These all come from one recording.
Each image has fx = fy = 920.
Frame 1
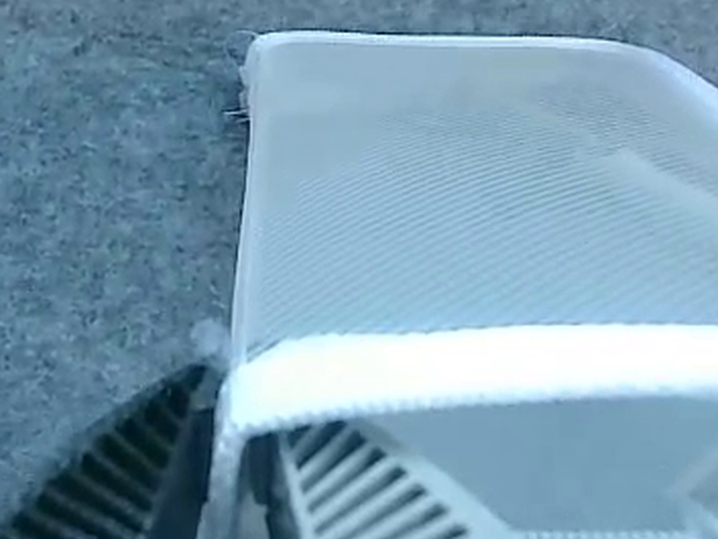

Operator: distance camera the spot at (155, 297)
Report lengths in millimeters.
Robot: Roughly 265 mm
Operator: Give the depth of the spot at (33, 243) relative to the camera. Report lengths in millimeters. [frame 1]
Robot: Roughly 265 mm
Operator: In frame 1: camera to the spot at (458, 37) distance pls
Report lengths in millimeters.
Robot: Roughly 274 mm
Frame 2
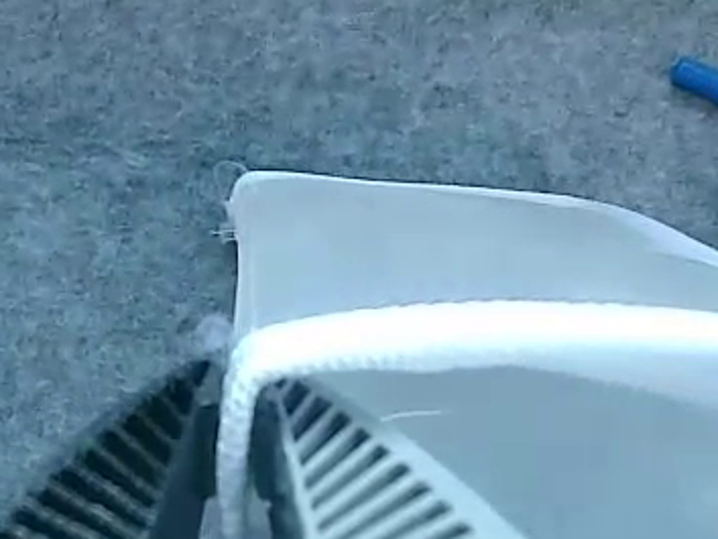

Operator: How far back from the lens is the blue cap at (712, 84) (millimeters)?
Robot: Roughly 314 mm
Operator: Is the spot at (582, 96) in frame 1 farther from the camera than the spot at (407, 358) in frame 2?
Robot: Yes
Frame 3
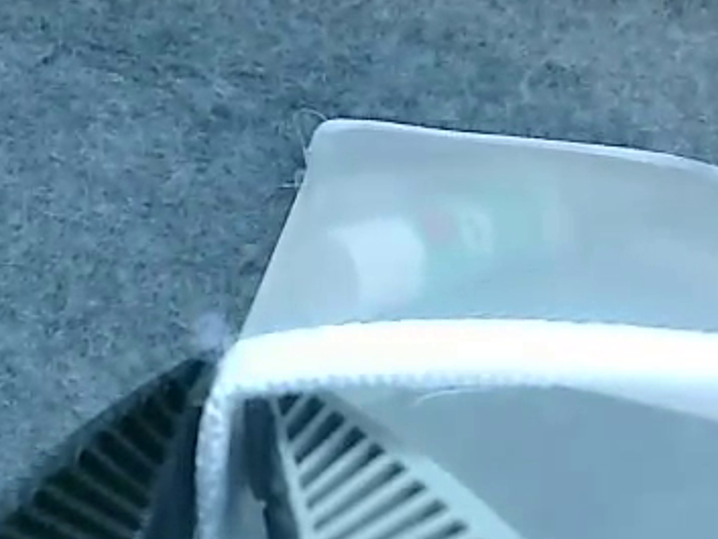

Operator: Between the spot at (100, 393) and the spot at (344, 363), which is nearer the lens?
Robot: The spot at (344, 363)
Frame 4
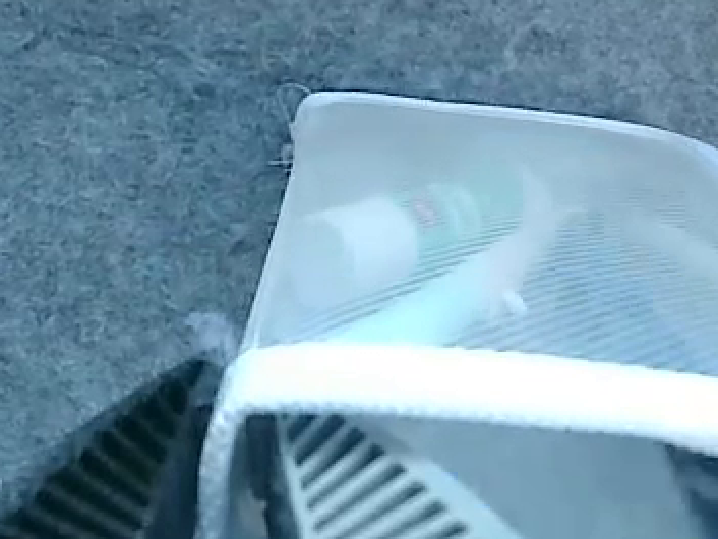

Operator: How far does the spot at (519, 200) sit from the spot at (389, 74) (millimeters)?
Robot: Roughly 55 mm
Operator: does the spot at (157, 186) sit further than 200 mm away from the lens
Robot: Yes
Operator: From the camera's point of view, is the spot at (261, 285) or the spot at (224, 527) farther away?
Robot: The spot at (261, 285)
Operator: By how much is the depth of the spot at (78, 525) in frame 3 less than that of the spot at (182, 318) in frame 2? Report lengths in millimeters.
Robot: 201 mm
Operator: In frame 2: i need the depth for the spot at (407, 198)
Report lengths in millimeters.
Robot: Roughly 300 mm
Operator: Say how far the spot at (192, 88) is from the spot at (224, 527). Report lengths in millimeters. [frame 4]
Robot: Roughly 186 mm
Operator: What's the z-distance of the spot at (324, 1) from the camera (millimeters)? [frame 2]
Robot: Roughly 318 mm
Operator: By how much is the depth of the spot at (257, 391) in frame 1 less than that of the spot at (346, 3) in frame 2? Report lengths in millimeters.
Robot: 201 mm
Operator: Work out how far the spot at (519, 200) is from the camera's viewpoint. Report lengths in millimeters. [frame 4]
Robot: Roughly 272 mm
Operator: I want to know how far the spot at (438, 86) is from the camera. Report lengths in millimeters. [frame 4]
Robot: Roughly 284 mm
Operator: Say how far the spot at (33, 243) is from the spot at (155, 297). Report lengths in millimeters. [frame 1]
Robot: Roughly 41 mm
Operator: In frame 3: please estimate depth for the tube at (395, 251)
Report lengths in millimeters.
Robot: Roughly 267 mm
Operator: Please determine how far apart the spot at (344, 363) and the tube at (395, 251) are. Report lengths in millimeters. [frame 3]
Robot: Roughly 148 mm
